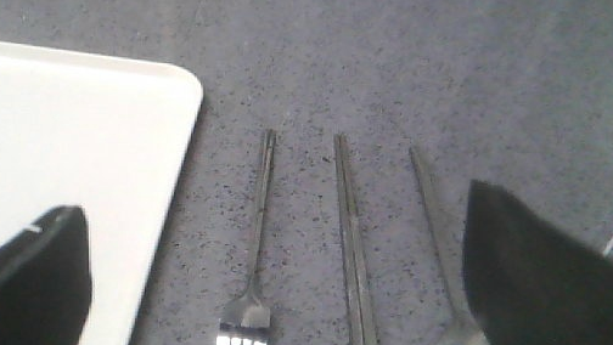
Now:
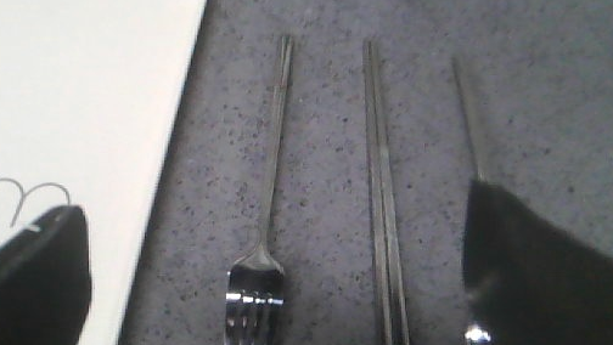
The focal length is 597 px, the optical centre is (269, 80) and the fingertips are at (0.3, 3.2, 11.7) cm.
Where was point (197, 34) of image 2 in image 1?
[193, 127]
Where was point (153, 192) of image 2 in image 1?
[154, 251]
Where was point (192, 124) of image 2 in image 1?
[188, 198]
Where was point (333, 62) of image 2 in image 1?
[309, 151]
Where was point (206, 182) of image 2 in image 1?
[199, 245]
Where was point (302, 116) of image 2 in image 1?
[283, 192]
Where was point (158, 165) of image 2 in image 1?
[159, 226]
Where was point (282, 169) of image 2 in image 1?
[266, 234]
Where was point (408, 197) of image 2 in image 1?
[376, 258]
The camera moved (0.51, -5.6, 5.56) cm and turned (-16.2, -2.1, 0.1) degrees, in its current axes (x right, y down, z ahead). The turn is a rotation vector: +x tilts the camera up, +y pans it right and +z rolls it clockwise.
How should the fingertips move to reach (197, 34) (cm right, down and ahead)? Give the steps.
Same point in image 1: (193, 127)
Lens distortion: small
Without the rotation = (193, 127) rotated by (16.2, 2.1, -0.1) degrees = (214, -43)
Parallax in y = -43 - 34 = -77 px
Pixels from centre = -43 - 80 = -123 px
Depth = (focal length × move down - pixels from centre × move ahead) / parallax = (597 × (-5.6) - (-123) × 5.56) / (-77) = (-3343.2 - (-683.88)) / (-77) = -2659.32 / (-77) = 34.5 cm
Right of the camera = (x - centre x) × depth / focal length = (197 - 269) × 34.5 / 597 = -4.2 cm
Down from the camera = (y - centre y) × depth / focal length = (34 - 80) × 34.5 / 597 = -2.7 cm
From the fingertips = (right, down, depth) - fingertips = (-4.2, -2.7, 34.5) - (0.3, 3.2, 11.7) = (-4.5, -5.9, 22.8) cm
Would the fingertips close on that exact spot? no
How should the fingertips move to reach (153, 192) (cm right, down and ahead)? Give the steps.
Same point in image 1: (154, 251)
Lens distortion: small
Without the rotation = (154, 251) rotated by (16.2, 2.1, -0.1) degrees = (181, 77)
Parallax in y = 77 - 192 = -115 px
Pixels from centre = 77 - 80 = -3 px
Depth = (focal length × move down - pixels from centre × move ahead) / parallax = (597 × (-5.6) - (-3) × 5.56) / (-115) = (-3343.2 - (-16.68)) / (-115) = -3326.52 / (-115) = 28.9 cm
Right of the camera = (x - centre x) × depth / focal length = (153 - 269) × 28.9 / 597 = -5.6 cm
Down from the camera = (y - centre y) × depth / focal length = (192 - 80) × 28.9 / 597 = 5.4 cm
From the fingertips = (right, down, depth) - fingertips = (-5.6, 5.4, 28.9) - (0.3, 3.2, 11.7) = (-5.9, 2.2, 17.2) cm
Would the fingertips close on that exact spot? no
